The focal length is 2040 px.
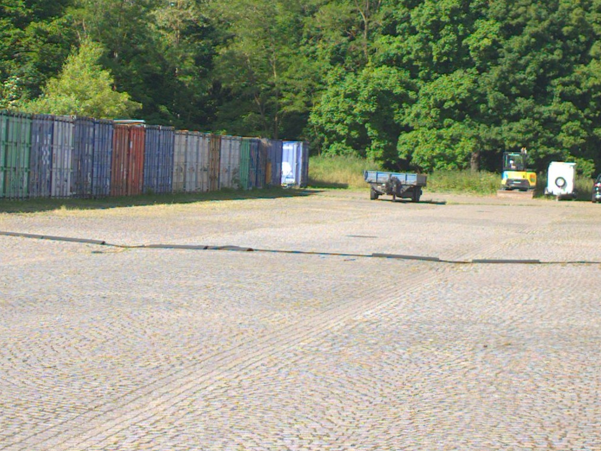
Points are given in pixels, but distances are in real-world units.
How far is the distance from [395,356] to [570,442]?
5227 millimetres

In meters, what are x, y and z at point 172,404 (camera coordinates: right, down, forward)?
(-0.85, 1.18, 13.55)

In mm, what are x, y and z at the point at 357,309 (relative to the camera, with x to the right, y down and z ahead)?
(635, 926, 22771)

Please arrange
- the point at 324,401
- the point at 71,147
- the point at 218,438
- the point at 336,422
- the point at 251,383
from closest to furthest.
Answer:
the point at 218,438 < the point at 336,422 < the point at 324,401 < the point at 251,383 < the point at 71,147

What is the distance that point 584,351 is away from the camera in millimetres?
17820

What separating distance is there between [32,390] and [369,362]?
12.0 ft

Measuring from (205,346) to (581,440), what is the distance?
599 cm

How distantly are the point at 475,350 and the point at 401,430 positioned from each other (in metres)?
5.55

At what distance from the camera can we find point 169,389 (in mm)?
14237

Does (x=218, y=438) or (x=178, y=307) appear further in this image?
(x=178, y=307)

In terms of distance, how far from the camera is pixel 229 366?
16.1 m

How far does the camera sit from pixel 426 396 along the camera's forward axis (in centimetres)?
1416

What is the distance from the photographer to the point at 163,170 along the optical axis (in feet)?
243

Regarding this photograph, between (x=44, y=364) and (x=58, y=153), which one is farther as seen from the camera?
(x=58, y=153)

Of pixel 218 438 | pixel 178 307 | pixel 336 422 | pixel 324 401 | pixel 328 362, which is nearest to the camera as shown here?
pixel 218 438

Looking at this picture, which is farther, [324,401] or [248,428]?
[324,401]

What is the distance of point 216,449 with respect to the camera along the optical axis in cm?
1145

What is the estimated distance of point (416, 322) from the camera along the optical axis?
69.6 ft

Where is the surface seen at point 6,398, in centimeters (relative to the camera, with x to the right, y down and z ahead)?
(-189, 110, 1312)

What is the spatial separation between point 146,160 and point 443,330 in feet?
169

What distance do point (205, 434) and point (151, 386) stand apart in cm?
237

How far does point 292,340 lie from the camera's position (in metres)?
18.8

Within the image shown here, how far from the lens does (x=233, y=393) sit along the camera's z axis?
14115 mm
